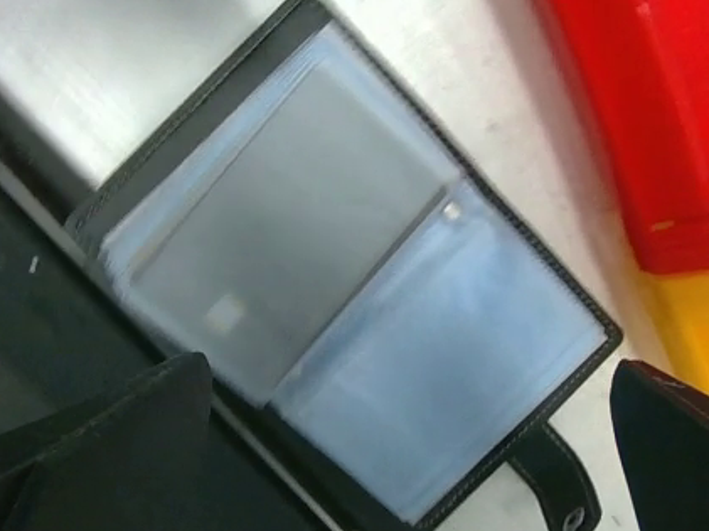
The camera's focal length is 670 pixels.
Query: Would the tool's pointing direction hit within 0.59 inches of the black card holder near (x=300, y=231)?
A) No B) Yes
Result: A
Query: In the direction the gripper is pointing, how far off is the black card holder near (x=300, y=231)? I need it in inches. Round it.
Result: 2 inches
